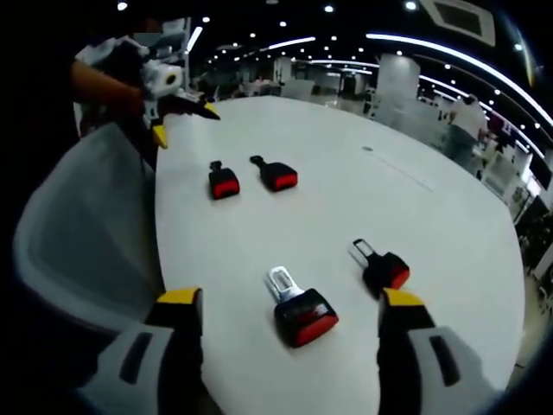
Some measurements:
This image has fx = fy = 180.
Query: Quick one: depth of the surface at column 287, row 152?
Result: About 46.0cm.
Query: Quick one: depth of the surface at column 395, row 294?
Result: About 8.7cm.
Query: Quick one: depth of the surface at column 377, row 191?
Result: About 34.0cm.
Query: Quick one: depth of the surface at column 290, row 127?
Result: About 65.5cm.
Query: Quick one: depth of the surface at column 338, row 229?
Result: About 25.8cm.
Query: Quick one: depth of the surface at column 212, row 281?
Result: About 19.0cm.
